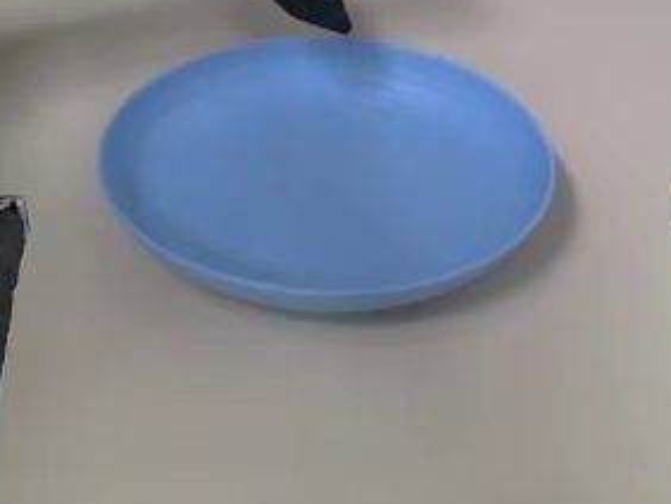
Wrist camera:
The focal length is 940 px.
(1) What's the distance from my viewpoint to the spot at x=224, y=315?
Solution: The camera is 341 mm from the spot at x=224, y=315.
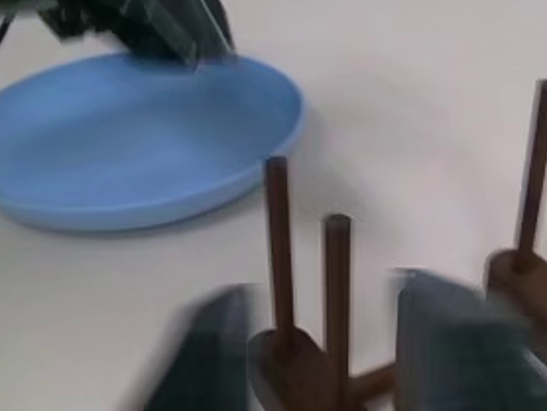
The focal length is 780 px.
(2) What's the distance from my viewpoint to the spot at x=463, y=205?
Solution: The camera is 367 mm from the spot at x=463, y=205.
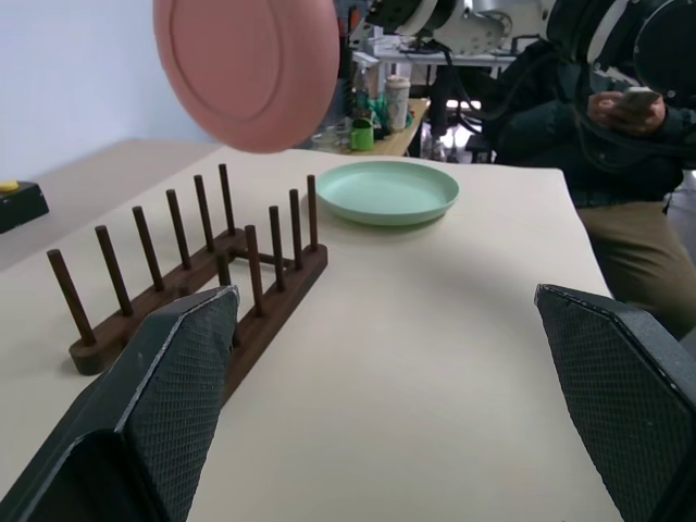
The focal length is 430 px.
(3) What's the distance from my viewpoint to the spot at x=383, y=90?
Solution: The camera is 1103 mm from the spot at x=383, y=90.
